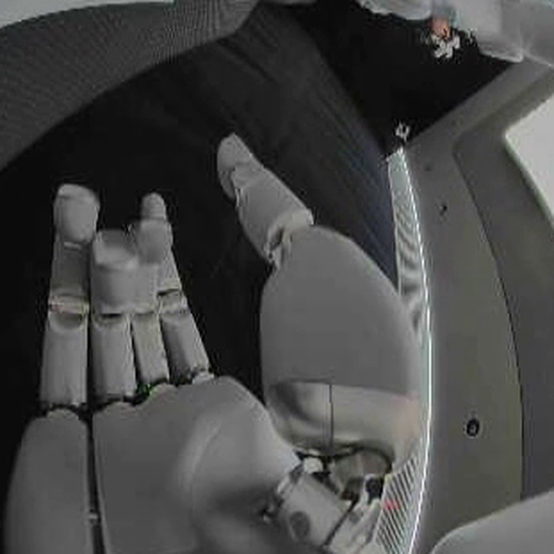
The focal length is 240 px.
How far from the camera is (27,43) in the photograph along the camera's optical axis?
0.082 m

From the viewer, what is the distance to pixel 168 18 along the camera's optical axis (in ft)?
0.859

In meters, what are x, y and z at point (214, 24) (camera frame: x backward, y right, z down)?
(-0.434, -0.121, -0.486)

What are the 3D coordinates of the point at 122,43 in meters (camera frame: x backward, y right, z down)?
(-0.209, -0.192, -0.250)

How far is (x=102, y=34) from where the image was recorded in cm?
16.4

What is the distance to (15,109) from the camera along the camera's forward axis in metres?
0.110

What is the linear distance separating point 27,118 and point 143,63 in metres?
0.232

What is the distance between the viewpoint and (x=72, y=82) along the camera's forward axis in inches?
6.76

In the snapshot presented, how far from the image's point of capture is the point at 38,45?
9.4 cm

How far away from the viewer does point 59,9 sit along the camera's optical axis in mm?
89

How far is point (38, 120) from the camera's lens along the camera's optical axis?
0.153 metres

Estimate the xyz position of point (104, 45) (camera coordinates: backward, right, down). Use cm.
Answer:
(-18.0, -19.6, -22.6)

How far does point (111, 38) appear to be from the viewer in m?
0.182
